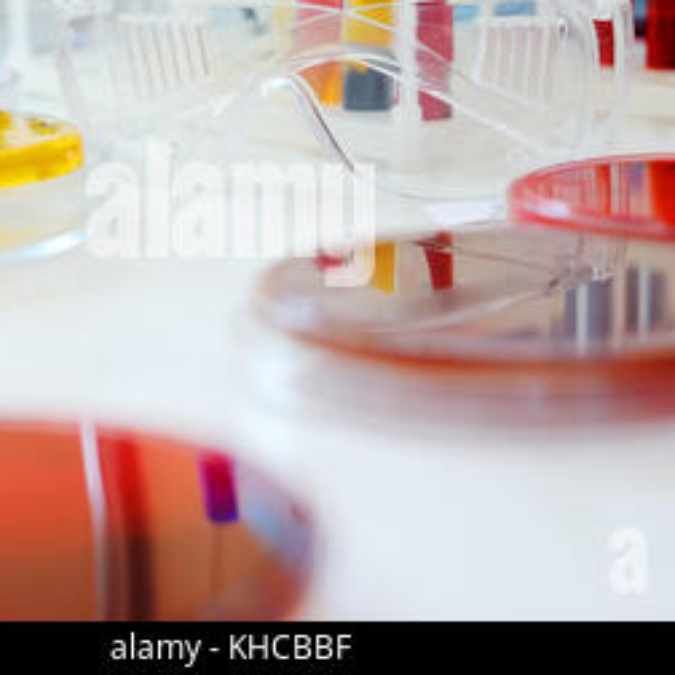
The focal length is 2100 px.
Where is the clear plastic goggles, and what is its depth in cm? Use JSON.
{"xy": [352, 68], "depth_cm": 52.1}
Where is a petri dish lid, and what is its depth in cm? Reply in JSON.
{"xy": [4, 523], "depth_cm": 32.7}
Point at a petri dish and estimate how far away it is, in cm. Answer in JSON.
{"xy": [523, 325], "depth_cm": 36.2}
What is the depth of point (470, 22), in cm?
49.1
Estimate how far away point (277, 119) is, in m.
0.533
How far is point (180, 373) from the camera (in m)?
0.370
